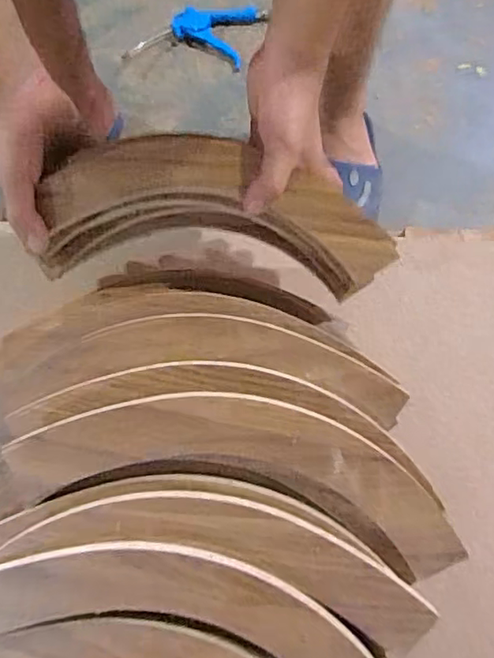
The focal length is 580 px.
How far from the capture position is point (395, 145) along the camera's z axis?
0.91m

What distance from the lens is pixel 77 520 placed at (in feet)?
1.42

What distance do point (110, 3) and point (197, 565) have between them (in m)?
0.93

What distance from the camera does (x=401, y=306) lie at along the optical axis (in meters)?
0.65

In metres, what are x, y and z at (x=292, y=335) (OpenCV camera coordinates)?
(0.036, 0.005, 0.466)

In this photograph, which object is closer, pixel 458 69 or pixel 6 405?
pixel 6 405

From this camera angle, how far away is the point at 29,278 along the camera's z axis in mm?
671

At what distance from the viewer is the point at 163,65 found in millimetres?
927

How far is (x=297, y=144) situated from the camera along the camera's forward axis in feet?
1.55

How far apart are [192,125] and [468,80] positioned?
1.539 feet

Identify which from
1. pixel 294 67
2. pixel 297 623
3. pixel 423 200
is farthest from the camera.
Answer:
pixel 423 200

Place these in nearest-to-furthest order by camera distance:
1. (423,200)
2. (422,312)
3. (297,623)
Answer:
1. (297,623)
2. (422,312)
3. (423,200)

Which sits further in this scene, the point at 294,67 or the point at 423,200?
the point at 423,200

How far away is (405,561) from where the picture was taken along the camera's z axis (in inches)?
17.69

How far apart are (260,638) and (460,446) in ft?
0.97

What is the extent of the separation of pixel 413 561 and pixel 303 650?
0.344 ft

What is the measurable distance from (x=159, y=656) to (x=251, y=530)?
0.11m

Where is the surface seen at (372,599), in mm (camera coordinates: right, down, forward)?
(90, 193, 426)

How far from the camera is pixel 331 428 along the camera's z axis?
1.412 ft

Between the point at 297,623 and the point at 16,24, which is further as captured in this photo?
the point at 16,24

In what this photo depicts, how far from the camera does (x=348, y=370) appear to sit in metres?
0.47

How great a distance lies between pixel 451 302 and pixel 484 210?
11.31 inches

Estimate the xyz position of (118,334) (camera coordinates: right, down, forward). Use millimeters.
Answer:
(-106, 4, 485)
